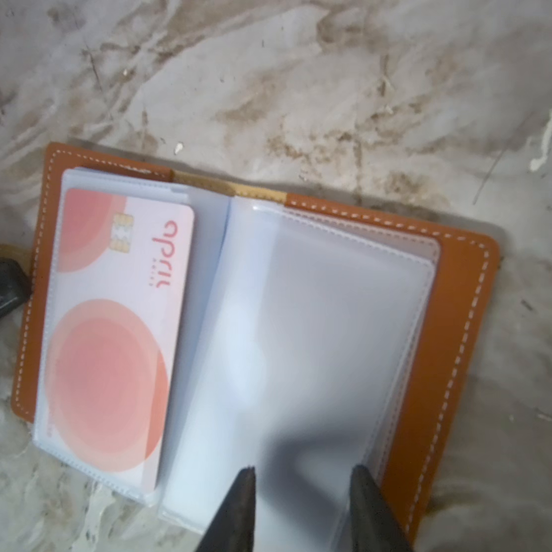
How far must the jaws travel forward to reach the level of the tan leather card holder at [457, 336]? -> 11 mm
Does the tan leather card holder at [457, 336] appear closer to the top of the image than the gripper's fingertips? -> Yes
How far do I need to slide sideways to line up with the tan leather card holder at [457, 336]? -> Right by 42 mm
